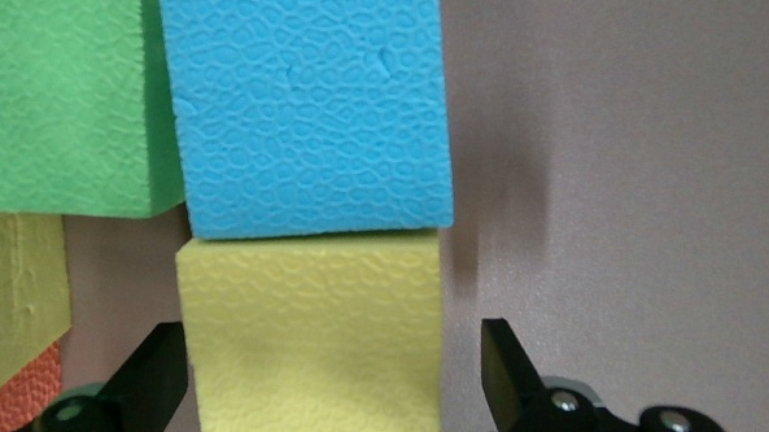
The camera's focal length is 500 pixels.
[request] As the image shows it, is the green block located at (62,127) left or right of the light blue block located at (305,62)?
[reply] left
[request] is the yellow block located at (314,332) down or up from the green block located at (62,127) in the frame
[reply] down
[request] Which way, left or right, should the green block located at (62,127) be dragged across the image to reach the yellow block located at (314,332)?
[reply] right
